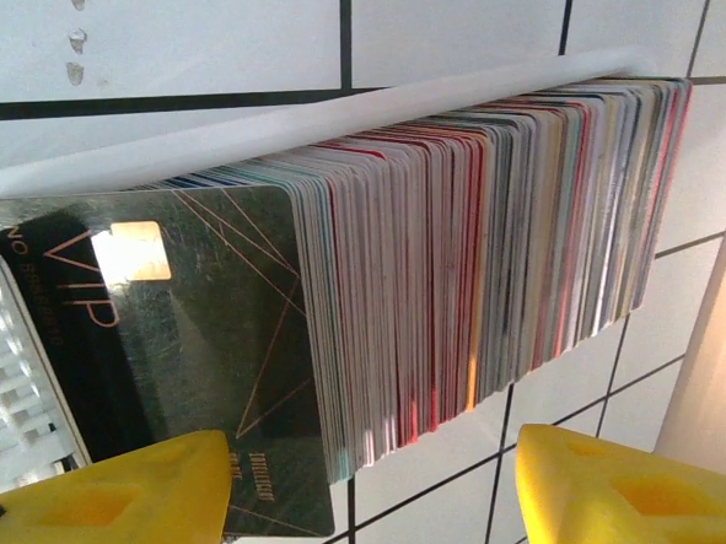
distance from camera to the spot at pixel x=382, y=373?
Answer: 4.9 inches.
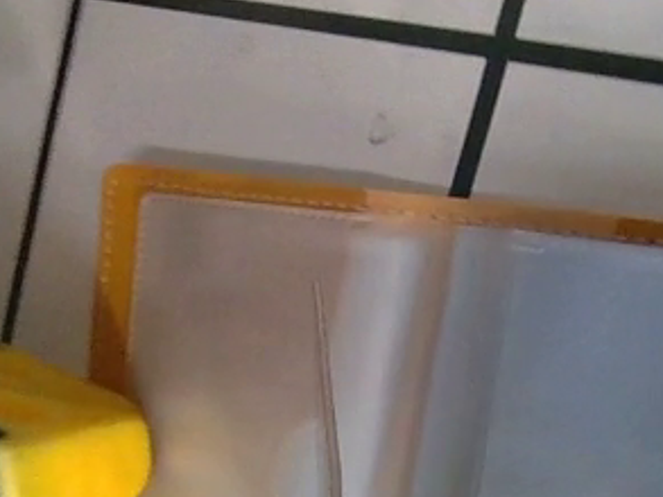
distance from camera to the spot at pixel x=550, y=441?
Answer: 5.4 inches.
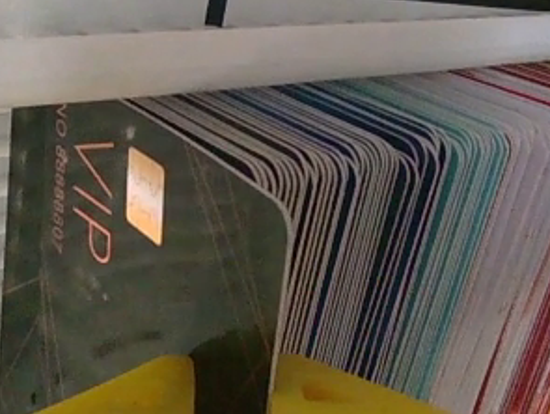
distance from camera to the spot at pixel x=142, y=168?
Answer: 3.7 inches.
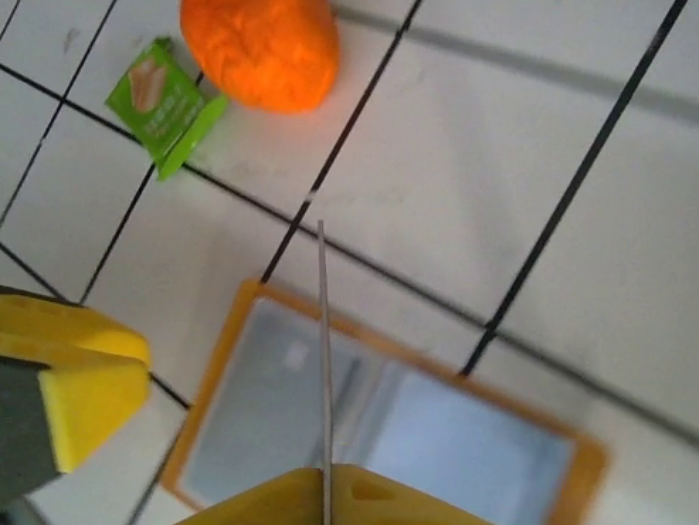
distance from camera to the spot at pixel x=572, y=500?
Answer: 7.2 inches.
